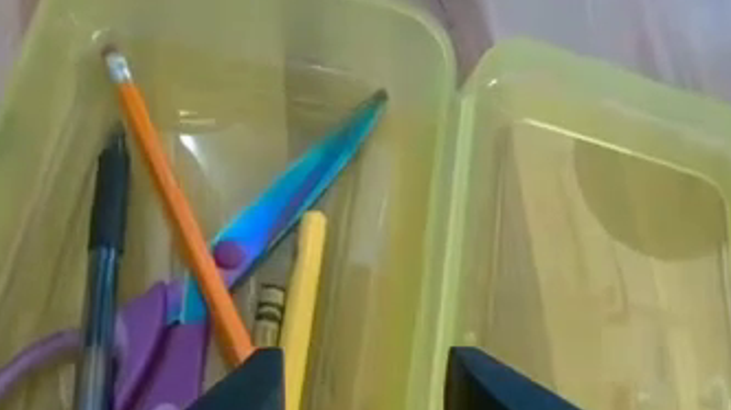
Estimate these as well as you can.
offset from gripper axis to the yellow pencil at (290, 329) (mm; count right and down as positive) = (-13, 49)
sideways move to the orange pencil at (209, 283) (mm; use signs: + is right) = -39
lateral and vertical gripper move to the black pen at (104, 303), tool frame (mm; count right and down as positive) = (-71, 37)
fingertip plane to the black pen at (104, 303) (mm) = 106
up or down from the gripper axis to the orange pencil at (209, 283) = down
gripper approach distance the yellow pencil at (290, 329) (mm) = 111
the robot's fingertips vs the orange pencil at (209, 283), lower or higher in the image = lower
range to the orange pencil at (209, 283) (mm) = 224
